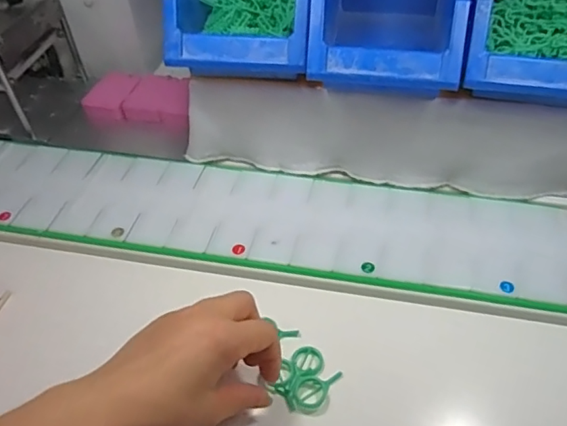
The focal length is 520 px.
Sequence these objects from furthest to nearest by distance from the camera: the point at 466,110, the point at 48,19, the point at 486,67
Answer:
the point at 48,19, the point at 466,110, the point at 486,67

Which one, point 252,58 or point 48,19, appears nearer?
point 252,58

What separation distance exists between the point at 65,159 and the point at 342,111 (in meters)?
0.300

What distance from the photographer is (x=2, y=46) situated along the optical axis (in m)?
0.553

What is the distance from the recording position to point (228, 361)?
0.303 meters

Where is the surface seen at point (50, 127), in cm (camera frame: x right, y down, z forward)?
(-26.8, -9.8, 62.0)

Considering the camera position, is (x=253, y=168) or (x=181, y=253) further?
(x=253, y=168)

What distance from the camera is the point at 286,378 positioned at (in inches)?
14.77

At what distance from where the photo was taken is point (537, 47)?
0.415 m

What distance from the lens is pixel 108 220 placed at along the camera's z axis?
1.618ft

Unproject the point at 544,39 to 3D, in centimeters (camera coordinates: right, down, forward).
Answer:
(21.3, -14.1, 41.7)

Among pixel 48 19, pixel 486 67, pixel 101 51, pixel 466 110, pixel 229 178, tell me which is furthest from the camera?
pixel 101 51

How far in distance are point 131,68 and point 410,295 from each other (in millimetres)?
488

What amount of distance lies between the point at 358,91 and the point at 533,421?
45.4 cm

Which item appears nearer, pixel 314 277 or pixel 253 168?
pixel 314 277

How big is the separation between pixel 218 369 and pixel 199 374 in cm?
1.2

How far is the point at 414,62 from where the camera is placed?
41.5 cm

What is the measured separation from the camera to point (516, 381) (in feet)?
2.010

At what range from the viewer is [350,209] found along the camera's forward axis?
486 millimetres

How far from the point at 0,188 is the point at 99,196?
4.06 inches

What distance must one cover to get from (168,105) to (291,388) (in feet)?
1.263

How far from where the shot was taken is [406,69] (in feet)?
1.367

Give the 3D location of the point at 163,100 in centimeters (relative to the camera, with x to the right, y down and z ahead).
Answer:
(-14.1, -13.2, 62.8)
